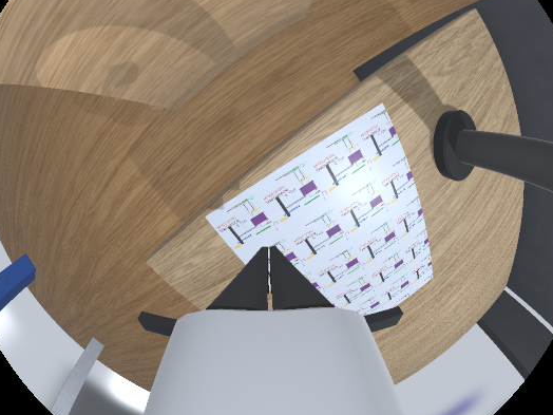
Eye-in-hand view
[request] Is the separation between the sheet of paper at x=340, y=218 and the tool tip below 4 cm?
[reply] no
[request] How far is it, along the gripper's heading, from the fingertips to the surface at x=335, y=211?
[reply] 6.8 cm
[request] Tell me whether the surface at x=370, y=101 or the surface at x=462, y=183 is closer to the end effector's fingertips.
[reply] the surface at x=370, y=101
[request] Gripper needs to face the surface at x=335, y=211. What's the shift across and up/down?
[reply] 6.7 cm to the right; 0.1 cm up
